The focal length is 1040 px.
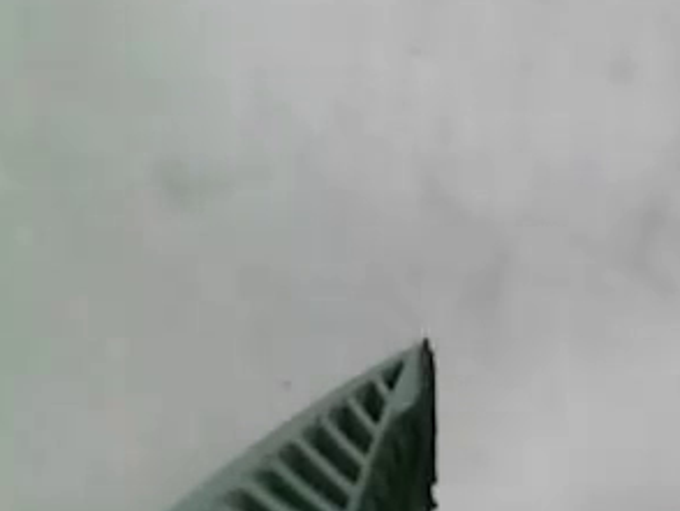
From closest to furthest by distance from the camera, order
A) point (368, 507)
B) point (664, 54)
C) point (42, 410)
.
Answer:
point (368, 507)
point (664, 54)
point (42, 410)

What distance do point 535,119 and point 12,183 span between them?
0.09m

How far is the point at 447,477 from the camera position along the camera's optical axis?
16.3 centimetres

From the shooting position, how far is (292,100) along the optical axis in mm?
171

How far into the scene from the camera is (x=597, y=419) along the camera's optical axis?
0.16 metres

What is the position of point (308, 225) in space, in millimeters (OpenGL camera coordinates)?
(-5, 5, -169)

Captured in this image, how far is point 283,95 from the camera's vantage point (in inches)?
6.73

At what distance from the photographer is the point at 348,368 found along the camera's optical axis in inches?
6.57

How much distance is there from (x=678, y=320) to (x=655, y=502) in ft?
0.09

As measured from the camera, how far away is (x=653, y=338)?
0.512 feet

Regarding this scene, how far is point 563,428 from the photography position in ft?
0.52

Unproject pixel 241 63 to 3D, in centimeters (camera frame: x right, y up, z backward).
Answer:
(-1.6, 3.1, -17.3)

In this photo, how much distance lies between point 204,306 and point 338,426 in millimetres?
71

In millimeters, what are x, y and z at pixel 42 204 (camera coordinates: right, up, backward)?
(-48, 9, -180)

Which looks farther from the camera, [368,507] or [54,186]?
[54,186]

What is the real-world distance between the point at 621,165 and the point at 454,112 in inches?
1.09

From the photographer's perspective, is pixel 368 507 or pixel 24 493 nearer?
pixel 368 507

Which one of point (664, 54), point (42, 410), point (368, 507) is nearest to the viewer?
point (368, 507)

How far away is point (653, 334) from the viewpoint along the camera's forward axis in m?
0.16

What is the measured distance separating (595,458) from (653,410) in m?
0.01

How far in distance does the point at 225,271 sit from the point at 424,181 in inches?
1.38

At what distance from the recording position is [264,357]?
6.71 inches
